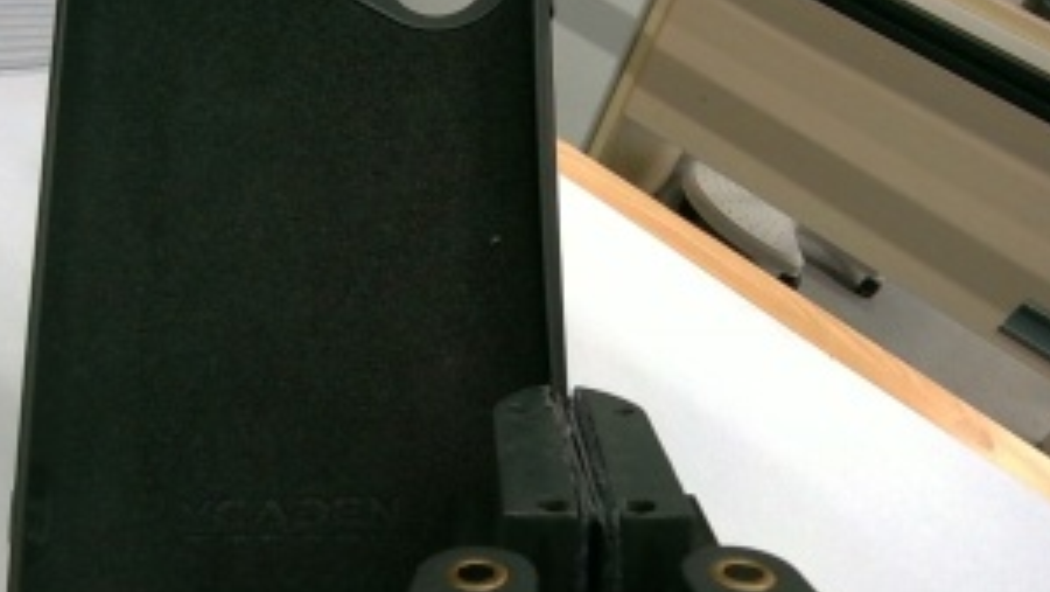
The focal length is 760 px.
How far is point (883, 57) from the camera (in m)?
1.19
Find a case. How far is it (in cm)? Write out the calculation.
Position in the image: (299, 267)
Edges: (33, 332), (558, 332)
Size in pixels = 558 - 33 = 525 px
Real size: about 7.1 cm
Depth = focal length * real size / size in pixels = 760 * 7.1 / 525 = 10.3 cm
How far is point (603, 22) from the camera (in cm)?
139.2
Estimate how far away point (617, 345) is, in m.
0.34
